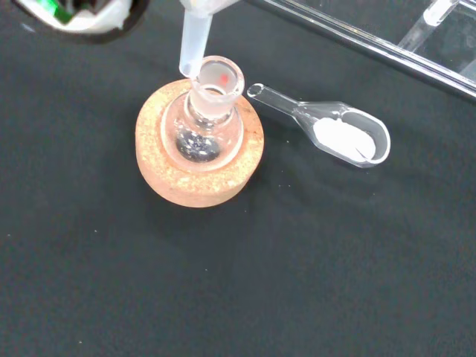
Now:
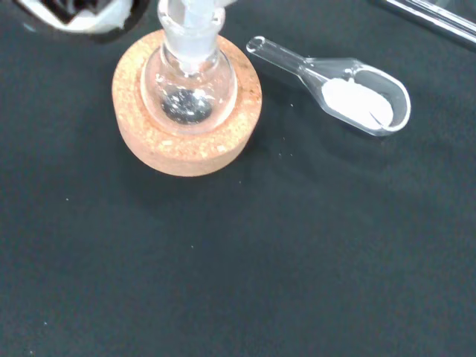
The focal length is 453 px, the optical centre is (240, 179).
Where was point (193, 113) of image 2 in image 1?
[206, 153]
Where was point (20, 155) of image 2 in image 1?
[52, 193]
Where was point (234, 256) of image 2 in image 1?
[243, 277]
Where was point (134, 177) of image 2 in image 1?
[153, 209]
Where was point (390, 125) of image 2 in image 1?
[373, 158]
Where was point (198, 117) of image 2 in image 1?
[210, 156]
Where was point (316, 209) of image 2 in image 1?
[312, 233]
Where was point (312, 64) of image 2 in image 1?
[304, 107]
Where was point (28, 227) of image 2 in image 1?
[62, 257]
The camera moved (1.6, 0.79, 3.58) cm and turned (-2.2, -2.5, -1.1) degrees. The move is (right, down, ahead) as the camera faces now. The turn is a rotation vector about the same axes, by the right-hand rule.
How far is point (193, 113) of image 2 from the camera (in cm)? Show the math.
Match in image 1: (206, 153)
Lens distortion: small
Corrected for the turn = (206, 153) rotated by (2.2, 2.5, 1.1) degrees = (226, 135)
Shift in x = 226 − 193 = 33 px
Pixels from centre = 226 − 240 = -14 px
Depth = (focal length × move right − pixels from centre × move ahead) ÷ shift = (453 × 1.6 − (-14) × 3.58) ÷ 33 = (724.8 − (-50.12)) ÷ 33 = 774.92 ÷ 33 = 23.5 cm
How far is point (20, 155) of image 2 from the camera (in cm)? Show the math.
Match in image 1: (52, 193)
Lens distortion: small
Corrected for the turn = (52, 193) rotated by (2.2, 2.5, 1.1) degrees = (75, 172)
Shift in x = 75 − 20 = 55 px
Pixels from centre = 75 − 240 = -165 px
Depth = (focal length × move right − pixels from centre × move ahead) ÷ shift = (453 × 1.6 − (-165) × 3.58) ÷ 55 = (724.8 − (-590.7)) ÷ 55 = 1315.5 ÷ 55 = 23.9 cm
